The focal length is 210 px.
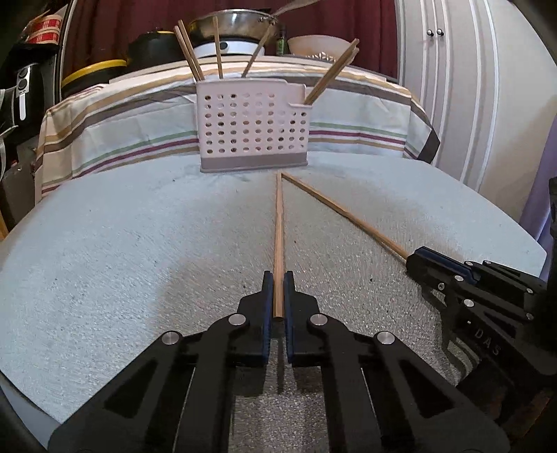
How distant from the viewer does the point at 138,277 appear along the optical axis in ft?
0.432

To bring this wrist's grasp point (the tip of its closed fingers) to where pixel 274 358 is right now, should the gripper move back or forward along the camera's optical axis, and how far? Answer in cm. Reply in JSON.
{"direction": "back", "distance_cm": 3.5}

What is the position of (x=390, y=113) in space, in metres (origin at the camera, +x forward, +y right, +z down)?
(0.503, 0.328, -0.324)

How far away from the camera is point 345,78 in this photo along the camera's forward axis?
1.484 feet

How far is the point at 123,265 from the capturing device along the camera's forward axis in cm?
14.0

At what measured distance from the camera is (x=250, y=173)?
1.021ft

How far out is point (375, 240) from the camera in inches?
7.22

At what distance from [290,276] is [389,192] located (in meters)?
0.235

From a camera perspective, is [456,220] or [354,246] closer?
[354,246]

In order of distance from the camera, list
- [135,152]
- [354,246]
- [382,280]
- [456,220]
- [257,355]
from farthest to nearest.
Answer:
[135,152] → [456,220] → [354,246] → [382,280] → [257,355]

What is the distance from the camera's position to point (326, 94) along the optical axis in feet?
1.539

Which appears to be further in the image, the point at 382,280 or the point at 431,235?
the point at 431,235

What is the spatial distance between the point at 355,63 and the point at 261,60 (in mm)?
701

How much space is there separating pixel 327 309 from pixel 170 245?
0.440ft

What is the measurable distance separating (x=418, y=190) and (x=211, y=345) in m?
0.360

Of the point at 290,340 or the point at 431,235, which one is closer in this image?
the point at 290,340

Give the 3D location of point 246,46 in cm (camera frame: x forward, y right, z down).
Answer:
(47.2, -9.5, -53.5)

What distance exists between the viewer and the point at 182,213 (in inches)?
8.32

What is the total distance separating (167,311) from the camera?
113mm

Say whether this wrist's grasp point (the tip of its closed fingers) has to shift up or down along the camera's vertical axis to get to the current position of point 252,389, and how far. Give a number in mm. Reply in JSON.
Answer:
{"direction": "down", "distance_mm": 44}

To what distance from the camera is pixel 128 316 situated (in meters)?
0.104

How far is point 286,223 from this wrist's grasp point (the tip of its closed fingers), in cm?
7.9

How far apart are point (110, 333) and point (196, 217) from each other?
13.8 centimetres

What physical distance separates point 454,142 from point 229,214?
3.189 ft

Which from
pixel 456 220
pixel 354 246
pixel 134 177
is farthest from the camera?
pixel 134 177

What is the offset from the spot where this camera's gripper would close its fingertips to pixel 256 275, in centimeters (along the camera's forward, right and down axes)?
(1.4, -1.5, 0.0)

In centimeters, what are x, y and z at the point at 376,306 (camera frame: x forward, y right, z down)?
(12.3, 6.4, 5.3)
